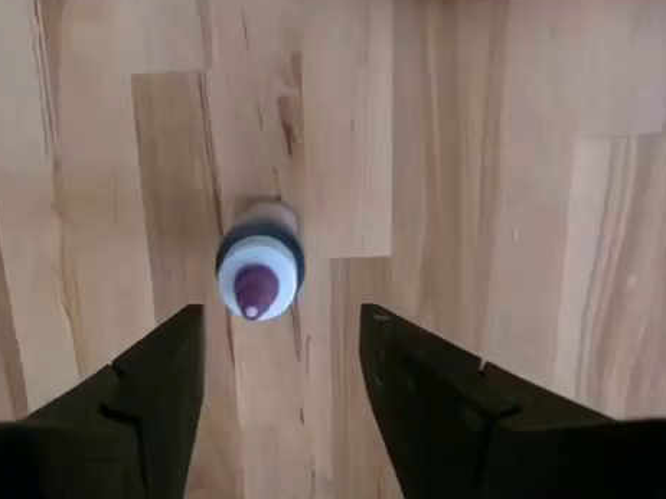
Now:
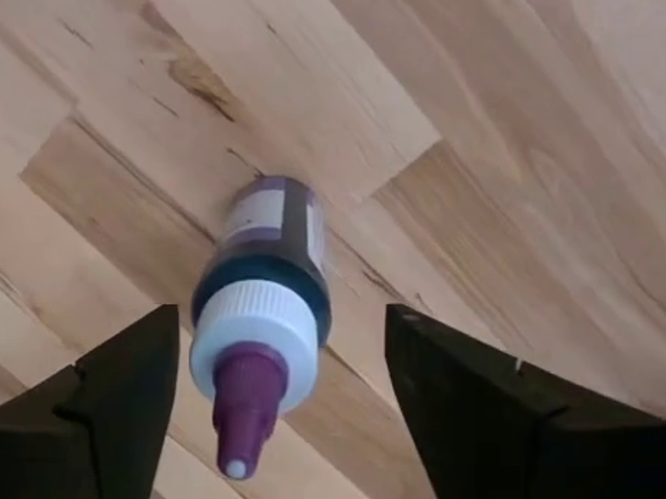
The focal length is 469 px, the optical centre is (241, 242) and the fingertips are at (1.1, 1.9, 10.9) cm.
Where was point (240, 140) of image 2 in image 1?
[285, 169]
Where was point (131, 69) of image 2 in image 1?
[259, 81]
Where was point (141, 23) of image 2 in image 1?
[287, 63]
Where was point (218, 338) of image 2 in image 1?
[242, 259]
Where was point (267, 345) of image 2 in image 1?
[271, 273]
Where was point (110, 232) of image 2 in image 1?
[158, 159]
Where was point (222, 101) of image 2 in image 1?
[294, 140]
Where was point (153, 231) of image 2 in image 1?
[185, 180]
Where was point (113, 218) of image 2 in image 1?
[168, 153]
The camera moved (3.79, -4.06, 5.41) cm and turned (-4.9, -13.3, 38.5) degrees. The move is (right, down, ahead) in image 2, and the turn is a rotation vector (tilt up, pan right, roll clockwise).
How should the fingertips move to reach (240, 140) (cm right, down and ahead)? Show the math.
Same point in image 1: (285, 169)
Lens distortion: small
Corrected for the turn = (285, 169) rotated by (4.9, 13.3, -38.5) degrees = (320, 78)
Shift in x = 320 - 240 = 80 px
Pixels from centre = 320 - 241 = 79 px
Depth = (focal length * move right - pixels from centre * move ahead) / shift = (469 * 3.79 - 79 * 5.41) / 80 = (1777.51 - 427.39) / 80 = 1350.12 / 80 = 16.9 cm
Right of the camera = (x - centre x) * depth / focal length = (240 - 241) * 16.9 / 469 = 0.0 cm
Down from the camera = (y - centre y) * depth / focal length = (140 - 242) * 16.9 / 469 = -3.7 cm
From the fingertips = (right, down, depth) - fingertips = (0.0, -3.7, 16.9) - (1.1, 1.9, 10.9) = (-1.1, -5.6, 6.0) cm
Would closing now pinch that exact spot? no
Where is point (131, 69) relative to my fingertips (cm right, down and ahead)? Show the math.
Same point in image 1: (259, 81)
Lens distortion: small
Corrected for the turn = (259, 81) rotated by (4.9, 13.3, -38.5) degrees = (241, 25)
Shift in x = 241 - 131 = 110 px
Pixels from centre = 241 - 241 = 0 px
Depth = (focal length * move right - pixels from centre * move ahead) / shift = (469 * 3.79 - 0 * 5.41) / 110 = (1777.51 - 0) / 110 = 1777.51 / 110 = 16.2 cm
Right of the camera = (x - centre x) * depth / focal length = (131 - 241) * 16.2 / 469 = -3.8 cm
Down from the camera = (y - centre y) * depth / focal length = (69 - 242) * 16.2 / 469 = -6.0 cm
From the fingertips = (right, down, depth) - fingertips = (-3.8, -6.0, 16.2) - (1.1, 1.9, 10.9) = (-4.9, -7.9, 5.3) cm
Would closing now pinch that exact spot? no
